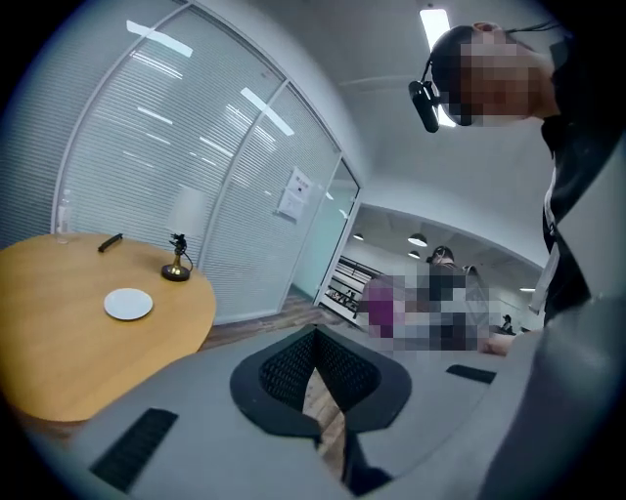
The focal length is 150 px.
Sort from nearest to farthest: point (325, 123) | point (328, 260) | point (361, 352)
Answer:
point (361, 352) < point (325, 123) < point (328, 260)

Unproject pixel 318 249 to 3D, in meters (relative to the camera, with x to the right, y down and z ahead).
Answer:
(0.090, -0.046, 2.308)

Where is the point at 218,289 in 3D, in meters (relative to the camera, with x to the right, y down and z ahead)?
(-0.855, 0.339, 1.188)

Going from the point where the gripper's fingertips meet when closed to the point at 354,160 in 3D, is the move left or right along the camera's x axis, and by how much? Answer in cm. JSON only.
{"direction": "right", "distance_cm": 65.9}

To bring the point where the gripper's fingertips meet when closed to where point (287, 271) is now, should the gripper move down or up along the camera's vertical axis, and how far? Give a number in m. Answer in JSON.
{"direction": "down", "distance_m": 0.194}

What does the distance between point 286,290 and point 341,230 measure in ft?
4.797

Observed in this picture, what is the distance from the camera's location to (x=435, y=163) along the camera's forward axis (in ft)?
5.697

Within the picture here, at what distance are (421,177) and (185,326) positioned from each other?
3274 millimetres

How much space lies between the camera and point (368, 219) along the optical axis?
12.967 ft

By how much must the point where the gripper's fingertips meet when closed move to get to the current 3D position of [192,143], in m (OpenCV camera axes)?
(-0.791, -0.768, 0.552)

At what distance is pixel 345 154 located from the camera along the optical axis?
1.853m

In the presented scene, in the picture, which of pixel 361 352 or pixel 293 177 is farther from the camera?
pixel 293 177

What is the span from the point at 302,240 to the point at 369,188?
1.772 m

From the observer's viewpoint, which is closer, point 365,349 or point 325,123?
point 365,349

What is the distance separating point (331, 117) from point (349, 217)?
162.9 centimetres

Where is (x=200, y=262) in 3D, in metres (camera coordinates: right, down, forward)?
(-0.877, 0.076, 0.984)

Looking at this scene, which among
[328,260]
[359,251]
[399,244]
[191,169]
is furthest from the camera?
[359,251]

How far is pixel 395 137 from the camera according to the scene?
1783 mm

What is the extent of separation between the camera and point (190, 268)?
2.147ft

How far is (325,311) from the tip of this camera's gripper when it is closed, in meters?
2.716

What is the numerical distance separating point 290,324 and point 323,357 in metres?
1.946

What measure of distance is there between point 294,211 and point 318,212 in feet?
1.337

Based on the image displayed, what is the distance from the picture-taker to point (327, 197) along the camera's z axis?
1.999 m

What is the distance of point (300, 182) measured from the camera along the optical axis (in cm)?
148.8

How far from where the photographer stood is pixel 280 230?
1.524 m

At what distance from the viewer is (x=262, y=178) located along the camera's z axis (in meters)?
1.162

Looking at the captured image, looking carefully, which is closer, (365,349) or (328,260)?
(365,349)
